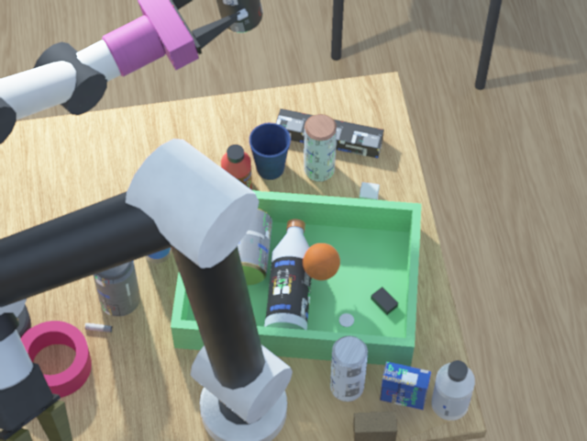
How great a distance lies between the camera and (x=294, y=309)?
2.262 m

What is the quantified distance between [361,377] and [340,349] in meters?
0.069

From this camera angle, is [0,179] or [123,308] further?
[0,179]

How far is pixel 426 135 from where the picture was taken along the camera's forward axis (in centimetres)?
361.5

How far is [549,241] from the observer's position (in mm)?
3460

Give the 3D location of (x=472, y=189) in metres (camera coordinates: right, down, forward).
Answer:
(0.441, -0.076, 3.534)

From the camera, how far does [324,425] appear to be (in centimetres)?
223.5

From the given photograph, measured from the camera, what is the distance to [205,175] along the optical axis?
1.589m

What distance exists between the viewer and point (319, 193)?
8.046 ft

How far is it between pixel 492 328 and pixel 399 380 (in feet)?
3.922

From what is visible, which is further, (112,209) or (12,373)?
(12,373)

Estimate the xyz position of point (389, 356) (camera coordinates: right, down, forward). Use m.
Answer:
(0.151, 0.213, 2.258)

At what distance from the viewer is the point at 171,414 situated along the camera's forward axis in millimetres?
2245

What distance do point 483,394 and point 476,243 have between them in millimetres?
393

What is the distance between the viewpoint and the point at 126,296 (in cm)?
227.6

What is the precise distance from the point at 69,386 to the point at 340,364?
0.432m
